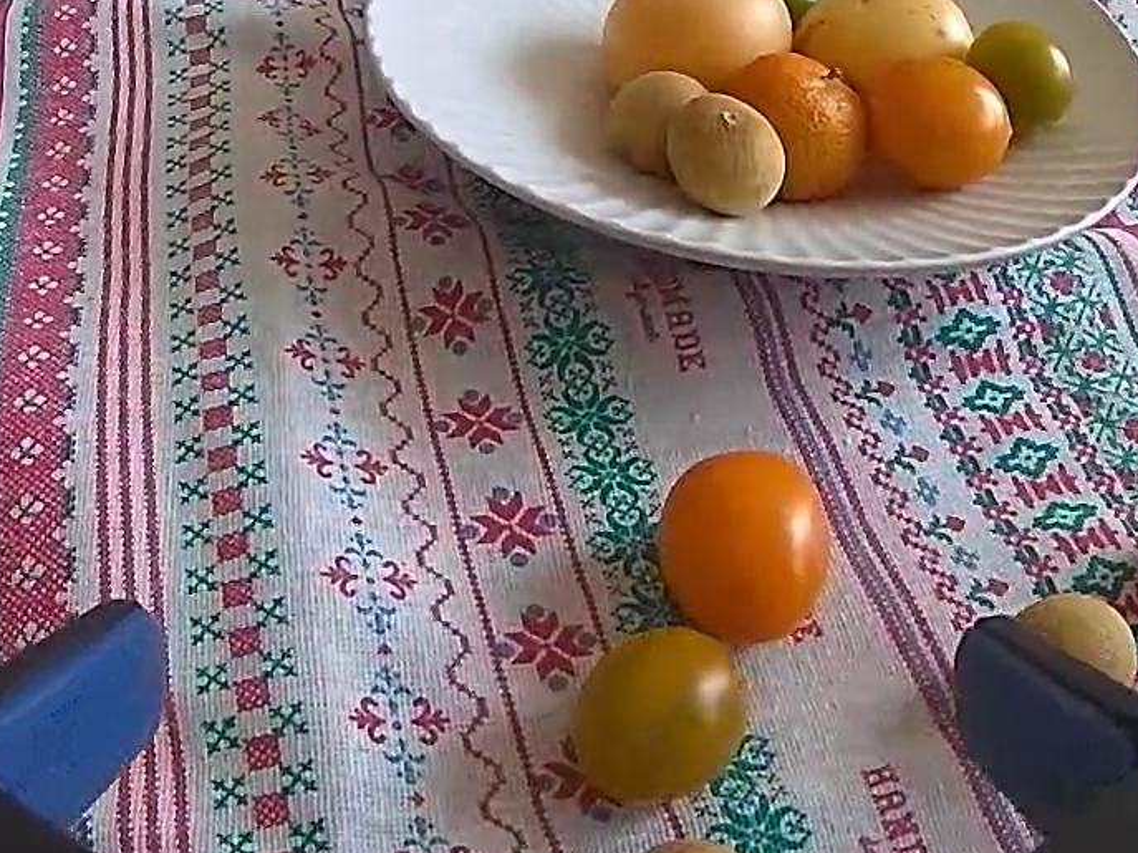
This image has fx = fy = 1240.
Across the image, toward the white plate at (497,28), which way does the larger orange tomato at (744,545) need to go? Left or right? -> Left.
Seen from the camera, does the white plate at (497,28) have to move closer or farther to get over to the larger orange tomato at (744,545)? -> Closer.
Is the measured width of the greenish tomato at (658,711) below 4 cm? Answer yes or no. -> Yes.
